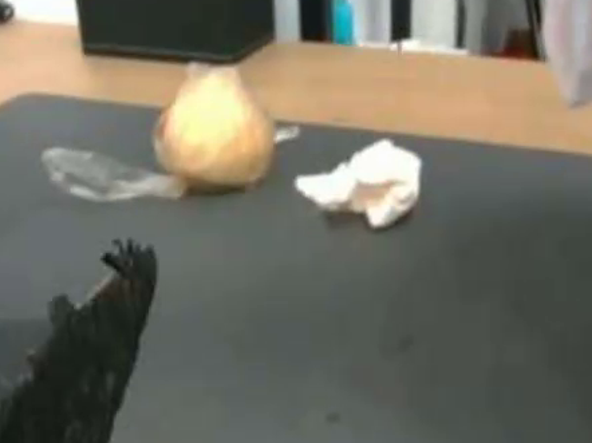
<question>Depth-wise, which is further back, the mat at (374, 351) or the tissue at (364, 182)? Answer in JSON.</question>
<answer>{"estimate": "tissue"}</answer>
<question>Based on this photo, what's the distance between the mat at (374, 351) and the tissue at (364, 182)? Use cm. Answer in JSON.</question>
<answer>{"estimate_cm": 11.5}</answer>
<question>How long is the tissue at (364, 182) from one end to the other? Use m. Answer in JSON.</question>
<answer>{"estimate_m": 0.072}</answer>
